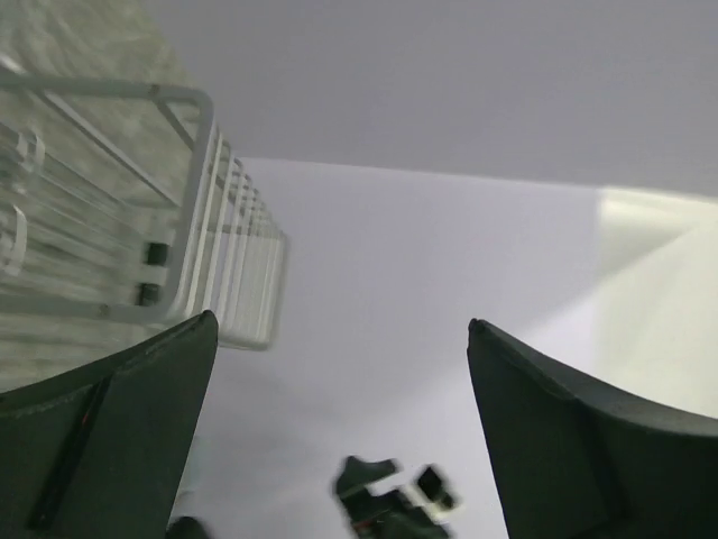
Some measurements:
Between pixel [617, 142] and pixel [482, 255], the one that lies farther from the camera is pixel [482, 255].
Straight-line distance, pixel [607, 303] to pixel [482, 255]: 32.3 cm.
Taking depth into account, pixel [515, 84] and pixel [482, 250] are 40.4 cm apart.
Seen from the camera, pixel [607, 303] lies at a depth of 102.7 cm.
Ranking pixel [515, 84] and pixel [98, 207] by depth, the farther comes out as pixel [515, 84].
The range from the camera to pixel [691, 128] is 75.3 cm.
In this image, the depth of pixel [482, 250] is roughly 100.8 cm.
